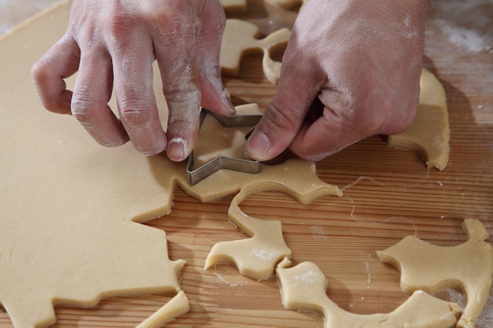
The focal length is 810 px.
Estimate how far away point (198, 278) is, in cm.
53.7
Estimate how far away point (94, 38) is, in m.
0.554
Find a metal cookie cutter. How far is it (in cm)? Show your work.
Position in the image: (220, 158)
Edges: (193, 185), (251, 115)
Apparent size = √((251 − 193)² + (185 − 115)²) = 91 px
Real size ≈ 6.5 cm
Distance from the camera = focal length × real size ÷ apparent size = 810 × 6.5 ÷ 91 = 57.9 cm
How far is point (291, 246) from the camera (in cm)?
55.2
